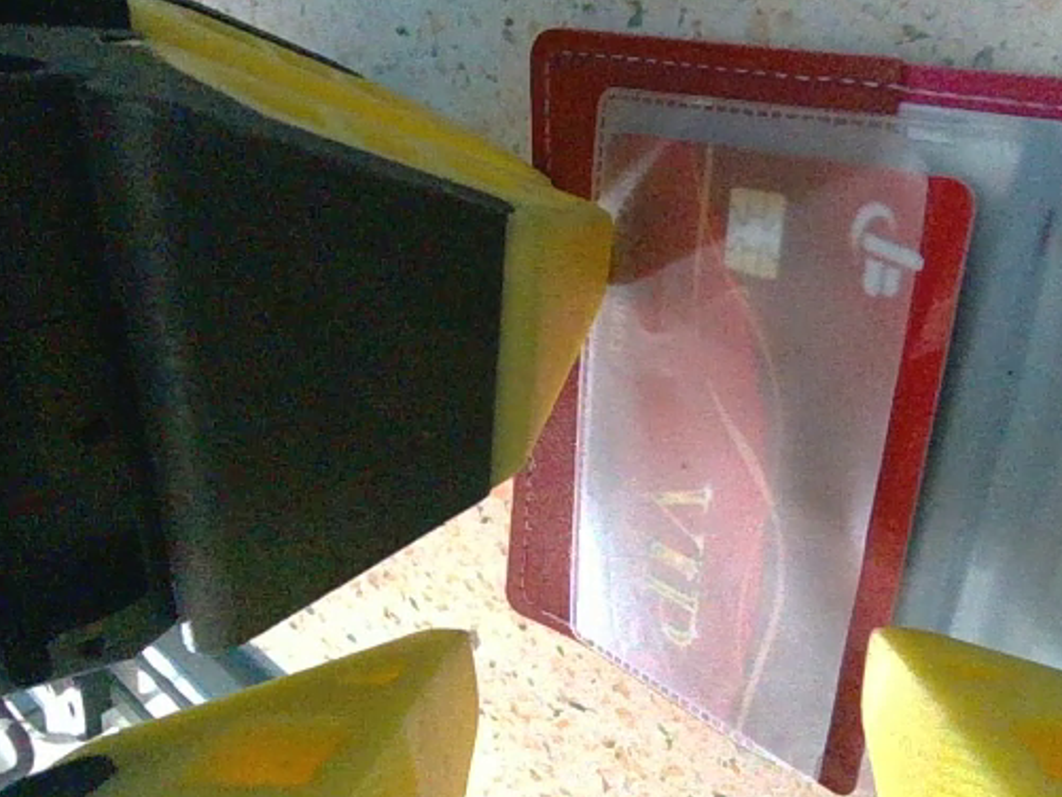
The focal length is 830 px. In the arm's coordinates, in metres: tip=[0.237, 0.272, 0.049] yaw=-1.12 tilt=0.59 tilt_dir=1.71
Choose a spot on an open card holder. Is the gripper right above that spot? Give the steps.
Open card holder: at (717, 68)
Spot straight below the gripper: (784, 551)
Offset right in the picture: about -0.014 m
Offset up in the picture: about 0.066 m
Picture right, in the arm's axes = (cos(yaw), sin(yaw)) = (cos(-1.12), sin(-1.12)) = (0.436, -0.900)
Picture up, in the arm's axes = (-sin(yaw), cos(yaw)) = (0.900, 0.436)
Move = offset right * picture right + offset up * picture up = -0.014 * (0.436, -0.900) + 0.066 * (0.900, 0.436) = (0.053, 0.041) m
New position = tip + move = (0.237, 0.272) + (0.053, 0.041) = (0.290, 0.313) m
Distance to move = sqrt(0.053^2 + 0.041^2) = 0.067 m
Lined up (within 0.02 m)? 0.067 >= 0.02, so no
